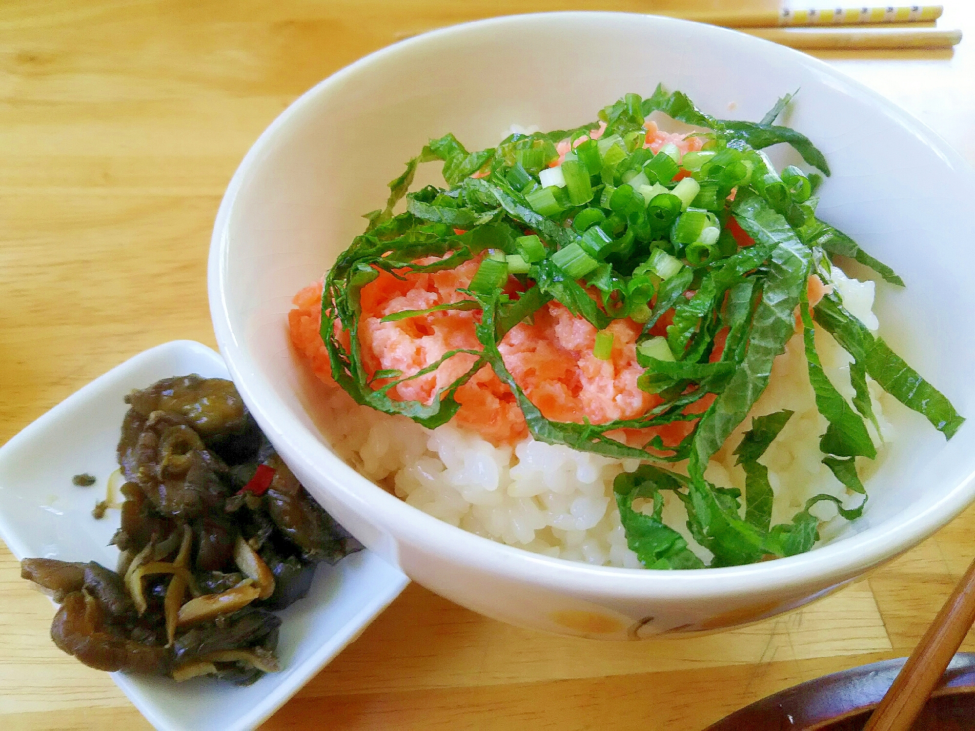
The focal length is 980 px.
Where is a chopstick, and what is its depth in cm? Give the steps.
Position in the image: (813, 16)
Edge pixels: (661, 14), (940, 14)
Size in pixels = 940 - 661 = 279 px
True size ≈ 8.1 cm
Distance = focal length * true size / size in pixels = 980 * 8.1 / 279 = 28.5 cm
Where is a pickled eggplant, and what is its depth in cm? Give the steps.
Position in the image: (193, 544)
Edge pixels: (143, 670), (246, 409)
Size in pixels = sqrt((246 - 143)^2 + (670 - 409)^2) = 281 px
True size ≈ 5.3 cm
Distance = focal length * true size / size in pixels = 980 * 5.3 / 281 = 18.5 cm
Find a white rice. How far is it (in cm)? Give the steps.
Position in the image: (583, 482)
Edge pixels: (349, 463), (891, 432)
Size in pixels = sqrt((891 - 349)^2 + (463 - 432)^2) = 543 px
True size ≈ 9.1 cm
Distance = focal length * true size / size in pixels = 980 * 9.1 / 543 = 16.4 cm
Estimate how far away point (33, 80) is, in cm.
27.6
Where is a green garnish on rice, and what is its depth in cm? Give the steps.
Position in the image: (642, 277)
Edge pixels: (394, 189), (950, 433)
Size in pixels = sqrt((950 - 394)^2 + (433 - 189)^2) = 607 px
True size ≈ 9.9 cm
Distance = focal length * true size / size in pixels = 980 * 9.9 / 607 = 16.0 cm
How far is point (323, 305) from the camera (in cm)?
16.2
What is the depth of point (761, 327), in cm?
15.3
